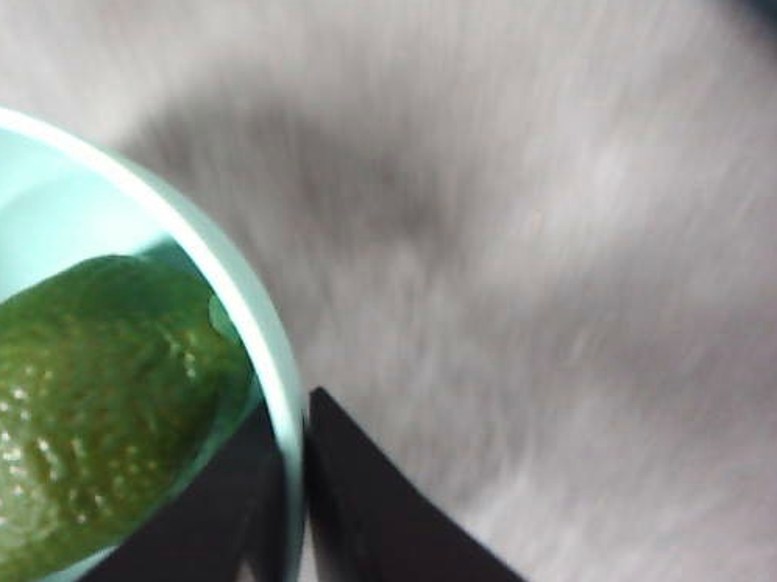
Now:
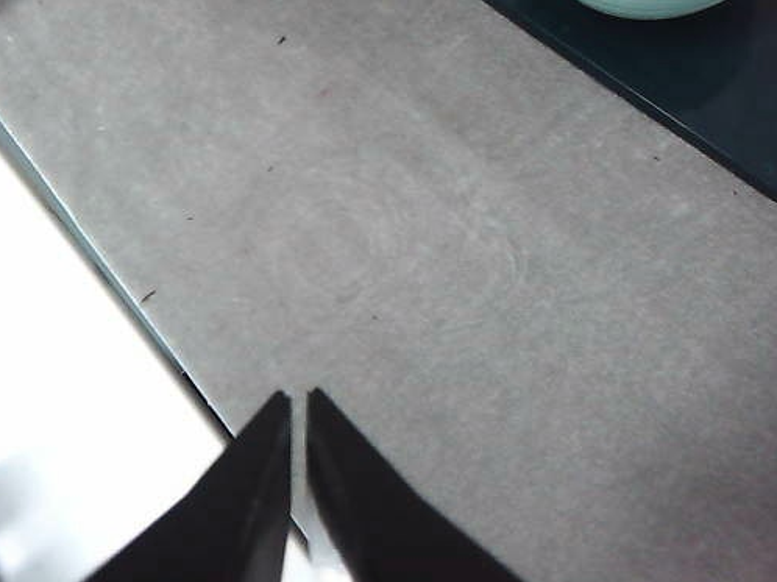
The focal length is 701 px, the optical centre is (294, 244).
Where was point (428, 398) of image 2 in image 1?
out of view
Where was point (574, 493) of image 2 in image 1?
out of view
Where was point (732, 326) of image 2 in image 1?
out of view
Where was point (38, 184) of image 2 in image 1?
out of view
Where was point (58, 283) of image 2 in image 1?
out of view
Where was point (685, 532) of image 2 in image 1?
out of view
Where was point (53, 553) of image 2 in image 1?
out of view
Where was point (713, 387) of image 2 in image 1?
out of view
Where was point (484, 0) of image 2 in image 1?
out of view
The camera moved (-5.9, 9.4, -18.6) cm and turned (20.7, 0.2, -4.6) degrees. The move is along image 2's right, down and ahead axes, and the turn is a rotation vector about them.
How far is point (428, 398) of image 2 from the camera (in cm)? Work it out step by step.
Match in image 1: out of view, so can't triangulate
Estimated depth ≈ 30.9 cm
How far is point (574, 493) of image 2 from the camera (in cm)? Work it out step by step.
Match in image 1: out of view, so can't triangulate
Estimated depth ≈ 28.3 cm
